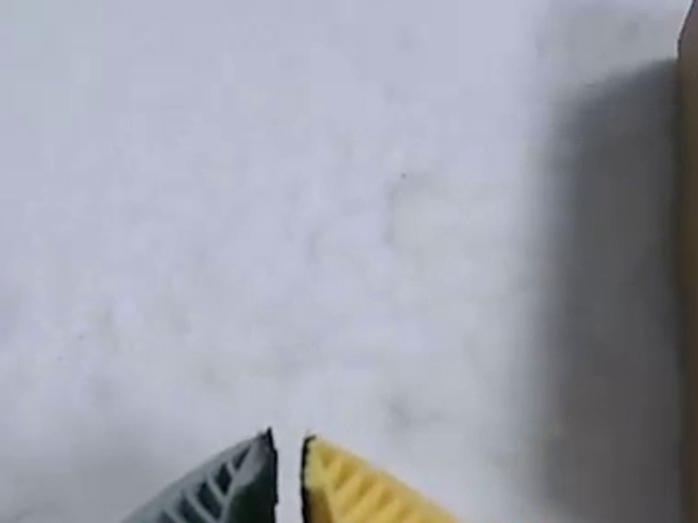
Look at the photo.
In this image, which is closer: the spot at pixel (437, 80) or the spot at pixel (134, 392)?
the spot at pixel (134, 392)
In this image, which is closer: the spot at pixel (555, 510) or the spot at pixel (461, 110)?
the spot at pixel (555, 510)
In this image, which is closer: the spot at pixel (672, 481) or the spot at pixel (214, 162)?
the spot at pixel (672, 481)
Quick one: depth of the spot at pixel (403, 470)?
about 18.3 cm
